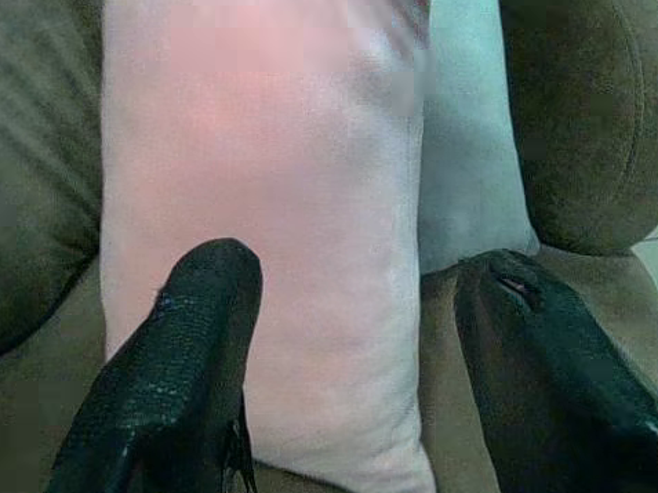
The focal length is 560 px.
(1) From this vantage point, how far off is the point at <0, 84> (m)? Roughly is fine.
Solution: 0.53 metres, roughly.
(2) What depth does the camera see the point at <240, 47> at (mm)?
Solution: I'd estimate 328 millimetres.
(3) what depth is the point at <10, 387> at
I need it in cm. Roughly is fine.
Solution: 54 centimetres, roughly.
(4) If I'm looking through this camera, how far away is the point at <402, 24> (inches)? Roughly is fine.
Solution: About 13 inches.
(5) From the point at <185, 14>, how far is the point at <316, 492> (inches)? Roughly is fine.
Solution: Around 15 inches.
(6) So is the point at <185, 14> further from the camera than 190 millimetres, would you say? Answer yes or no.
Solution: yes
